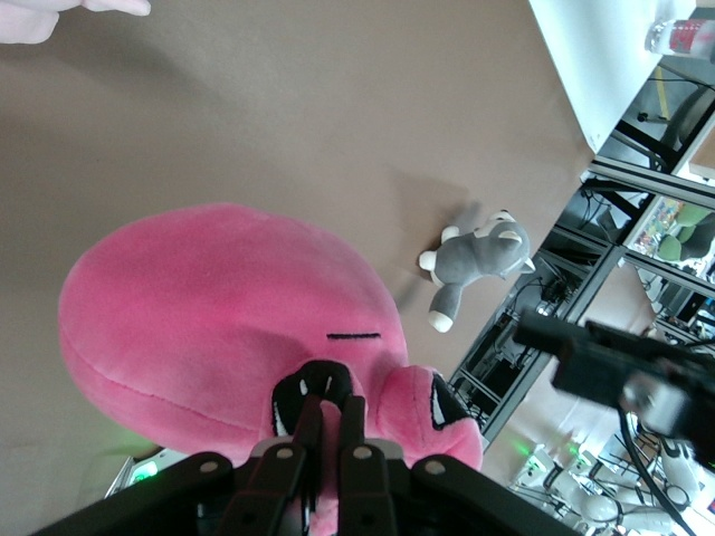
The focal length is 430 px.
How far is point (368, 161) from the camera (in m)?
0.69
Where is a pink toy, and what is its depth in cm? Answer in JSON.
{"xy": [207, 315], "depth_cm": 18.4}
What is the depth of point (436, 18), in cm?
64.6
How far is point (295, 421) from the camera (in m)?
0.16
